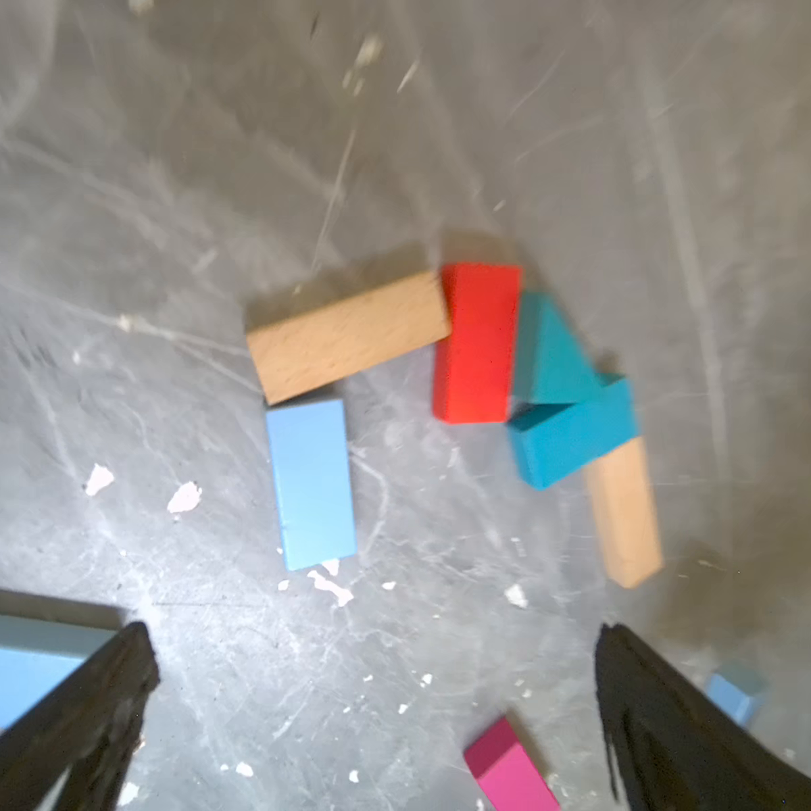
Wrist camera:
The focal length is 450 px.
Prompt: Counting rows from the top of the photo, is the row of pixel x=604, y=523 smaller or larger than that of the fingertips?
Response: smaller

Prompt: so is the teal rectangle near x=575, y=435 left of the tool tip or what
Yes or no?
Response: no

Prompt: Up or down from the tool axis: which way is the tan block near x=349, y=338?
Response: up

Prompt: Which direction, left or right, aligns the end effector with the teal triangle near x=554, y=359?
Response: right

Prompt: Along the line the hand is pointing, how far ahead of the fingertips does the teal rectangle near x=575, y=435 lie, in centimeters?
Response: roughly 11.3cm

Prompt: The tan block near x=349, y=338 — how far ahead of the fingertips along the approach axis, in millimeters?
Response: roughly 95mm

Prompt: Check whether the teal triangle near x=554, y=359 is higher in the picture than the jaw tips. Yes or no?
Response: yes

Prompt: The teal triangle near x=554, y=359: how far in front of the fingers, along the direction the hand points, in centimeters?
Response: roughly 10.3cm

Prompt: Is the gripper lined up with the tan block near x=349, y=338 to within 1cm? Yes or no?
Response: no

